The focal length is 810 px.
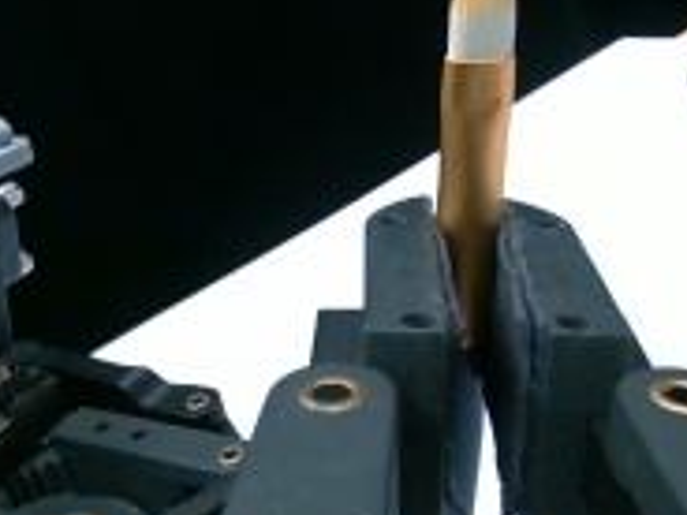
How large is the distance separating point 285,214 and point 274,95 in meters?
0.17

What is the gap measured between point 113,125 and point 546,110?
2.108 ft

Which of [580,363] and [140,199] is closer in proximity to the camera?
[580,363]

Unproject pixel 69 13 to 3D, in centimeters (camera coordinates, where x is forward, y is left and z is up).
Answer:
(96.9, 32.2, 28.9)

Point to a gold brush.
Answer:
(468,128)

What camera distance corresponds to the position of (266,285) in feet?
1.58

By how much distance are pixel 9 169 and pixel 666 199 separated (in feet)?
1.00

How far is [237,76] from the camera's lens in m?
1.08

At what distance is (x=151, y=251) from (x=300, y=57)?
33.3cm

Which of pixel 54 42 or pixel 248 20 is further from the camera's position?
pixel 248 20

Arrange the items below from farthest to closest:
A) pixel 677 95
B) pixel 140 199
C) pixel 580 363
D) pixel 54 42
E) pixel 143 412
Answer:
pixel 140 199 → pixel 54 42 → pixel 677 95 → pixel 143 412 → pixel 580 363

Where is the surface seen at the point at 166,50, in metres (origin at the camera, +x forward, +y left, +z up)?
(1.031, 0.222, 0.262)

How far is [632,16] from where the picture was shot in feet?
4.52

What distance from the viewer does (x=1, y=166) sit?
0.16m

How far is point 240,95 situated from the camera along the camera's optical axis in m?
1.09

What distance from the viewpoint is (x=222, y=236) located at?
3.688 ft

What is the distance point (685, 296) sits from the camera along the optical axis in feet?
1.01

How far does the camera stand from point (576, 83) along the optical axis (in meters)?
0.56
